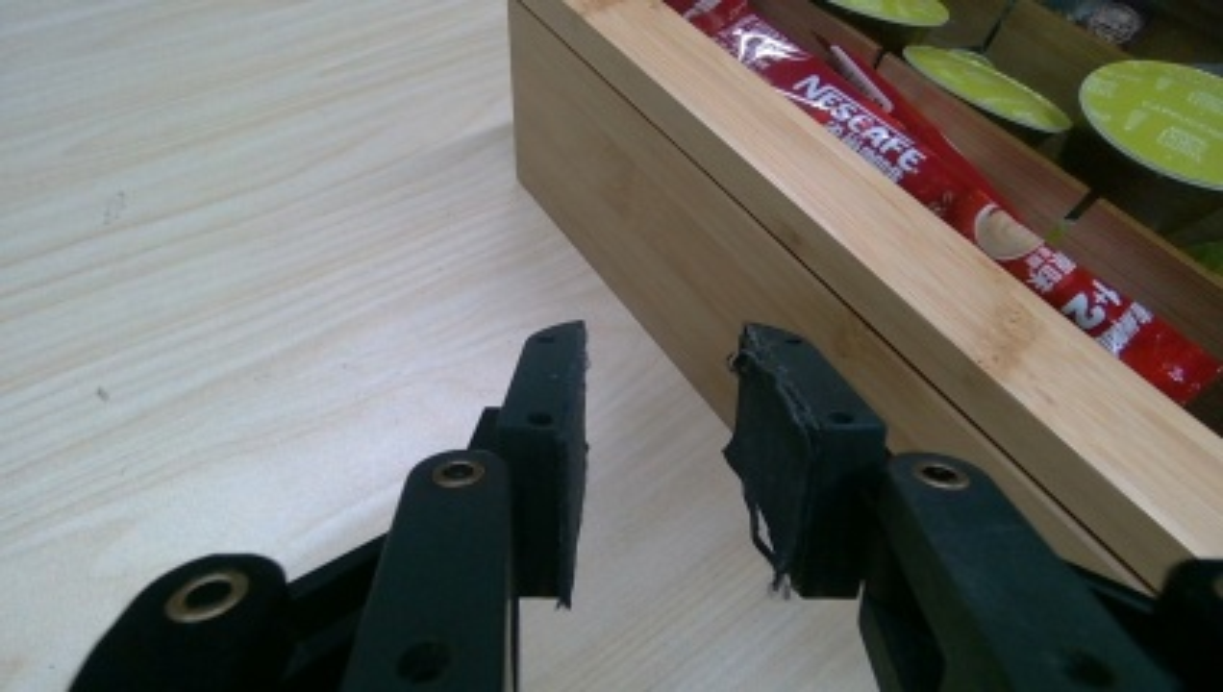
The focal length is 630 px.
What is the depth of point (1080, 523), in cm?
10.6
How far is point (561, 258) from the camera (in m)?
0.23
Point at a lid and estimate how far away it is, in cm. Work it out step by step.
Location: (956, 70)
Endpoints: (916, 46), (1064, 130)
Size in the image = √((1064 - 916)² + (130 - 46)²) = 170 px
Physical size ≈ 4.9 cm
Distance = focal length · physical size / size in the image = 630 · 4.9 / 170 = 18.2 cm
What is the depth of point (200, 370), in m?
0.19
